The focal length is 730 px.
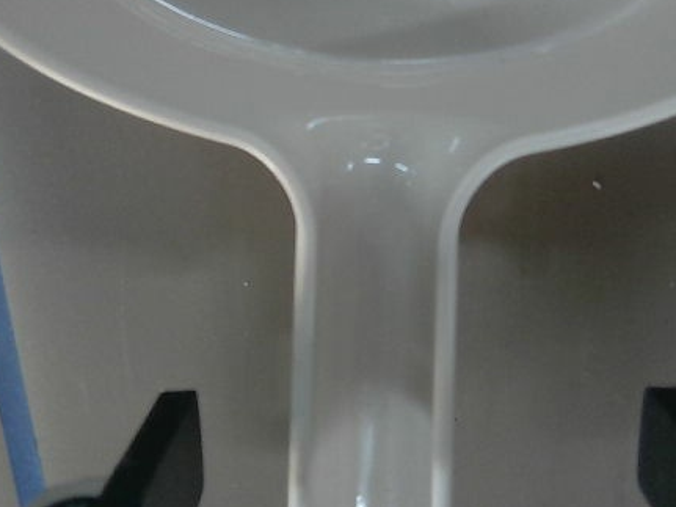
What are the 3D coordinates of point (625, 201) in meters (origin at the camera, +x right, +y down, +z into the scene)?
(0.080, -0.014, 0.200)

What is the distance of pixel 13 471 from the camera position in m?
0.24

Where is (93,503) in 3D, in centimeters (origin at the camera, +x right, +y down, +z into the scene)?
(-3.4, 3.5, 10.4)

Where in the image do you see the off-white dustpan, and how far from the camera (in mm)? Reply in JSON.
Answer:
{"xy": [370, 21], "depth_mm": 188}

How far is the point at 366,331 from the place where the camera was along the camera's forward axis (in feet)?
0.61

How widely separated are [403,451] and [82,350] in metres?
0.10

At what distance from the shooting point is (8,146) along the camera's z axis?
0.674 ft

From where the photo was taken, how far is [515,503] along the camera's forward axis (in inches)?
9.12

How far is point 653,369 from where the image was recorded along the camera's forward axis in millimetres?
215

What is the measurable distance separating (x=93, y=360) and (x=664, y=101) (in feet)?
0.56

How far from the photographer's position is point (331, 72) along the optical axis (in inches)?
7.46

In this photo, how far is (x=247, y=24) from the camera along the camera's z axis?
0.19 metres

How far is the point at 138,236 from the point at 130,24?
59 millimetres

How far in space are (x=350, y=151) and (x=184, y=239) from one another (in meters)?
0.06

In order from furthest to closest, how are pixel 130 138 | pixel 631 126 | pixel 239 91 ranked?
1. pixel 130 138
2. pixel 239 91
3. pixel 631 126

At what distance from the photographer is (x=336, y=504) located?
0.19 meters

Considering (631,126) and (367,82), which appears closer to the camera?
(631,126)

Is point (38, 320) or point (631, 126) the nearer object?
point (631, 126)
